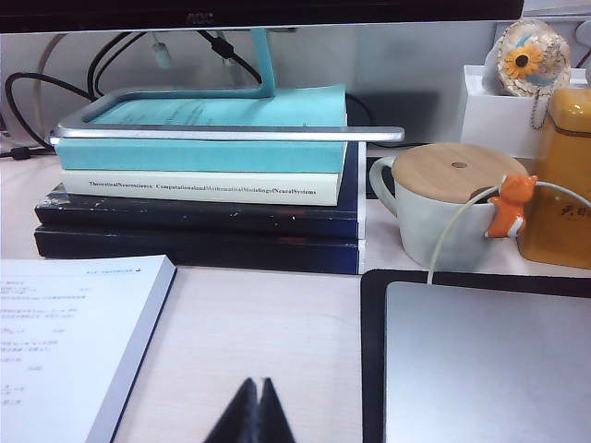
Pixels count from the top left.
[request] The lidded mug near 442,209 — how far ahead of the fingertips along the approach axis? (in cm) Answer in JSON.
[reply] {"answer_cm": 21.0}
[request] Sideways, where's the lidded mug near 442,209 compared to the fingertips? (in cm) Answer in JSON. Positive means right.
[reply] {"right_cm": 11.0}
